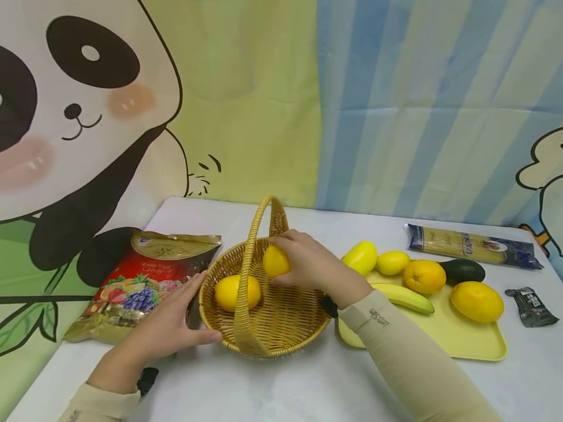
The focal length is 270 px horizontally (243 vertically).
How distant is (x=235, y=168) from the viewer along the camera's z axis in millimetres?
701

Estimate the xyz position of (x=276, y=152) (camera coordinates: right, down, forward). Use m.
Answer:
(-0.011, -0.151, 0.637)

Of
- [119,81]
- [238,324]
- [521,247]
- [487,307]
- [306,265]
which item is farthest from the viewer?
[521,247]

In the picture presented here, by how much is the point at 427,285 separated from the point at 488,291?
108mm

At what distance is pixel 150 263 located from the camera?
0.596 meters

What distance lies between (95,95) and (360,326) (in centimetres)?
61.5

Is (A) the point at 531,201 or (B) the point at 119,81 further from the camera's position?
(A) the point at 531,201

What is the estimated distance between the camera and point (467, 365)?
18.26 inches

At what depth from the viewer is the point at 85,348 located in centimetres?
51.1

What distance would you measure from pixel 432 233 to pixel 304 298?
36.5cm

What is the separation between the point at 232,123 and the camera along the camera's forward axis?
603 millimetres

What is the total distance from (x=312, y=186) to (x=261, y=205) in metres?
0.349

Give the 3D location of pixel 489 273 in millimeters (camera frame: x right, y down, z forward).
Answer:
(470, 156, 593)

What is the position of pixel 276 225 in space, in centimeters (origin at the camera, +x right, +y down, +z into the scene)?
(-1.0, 3.3, 55.4)

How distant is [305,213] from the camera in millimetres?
788

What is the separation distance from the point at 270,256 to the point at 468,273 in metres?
0.407

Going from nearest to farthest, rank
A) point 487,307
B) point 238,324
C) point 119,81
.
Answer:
point 238,324 < point 487,307 < point 119,81

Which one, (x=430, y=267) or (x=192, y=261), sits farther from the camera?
(x=192, y=261)

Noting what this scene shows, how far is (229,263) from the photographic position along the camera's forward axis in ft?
1.960

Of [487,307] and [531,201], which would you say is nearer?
[487,307]

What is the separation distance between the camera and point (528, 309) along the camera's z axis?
527mm

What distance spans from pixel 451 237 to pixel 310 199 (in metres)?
0.367

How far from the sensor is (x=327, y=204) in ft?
2.406
